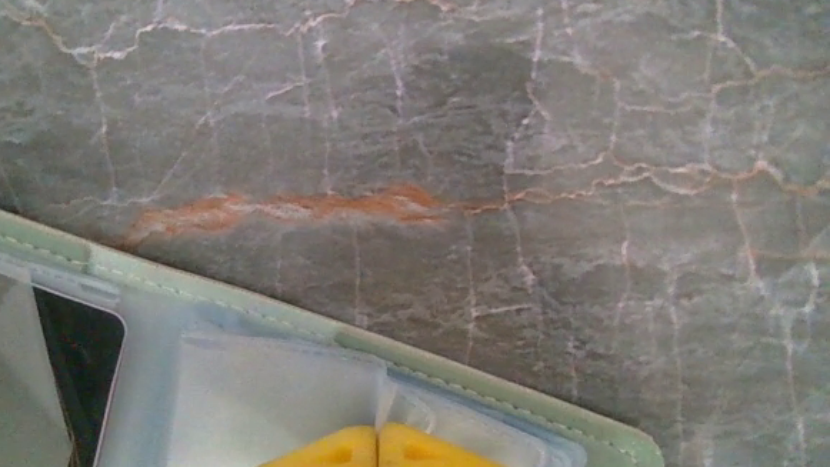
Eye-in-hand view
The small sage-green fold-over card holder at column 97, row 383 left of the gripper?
Yep
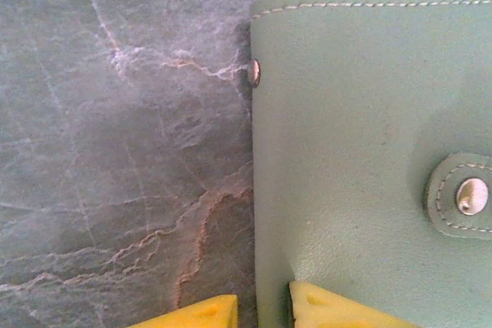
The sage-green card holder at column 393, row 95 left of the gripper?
Nope
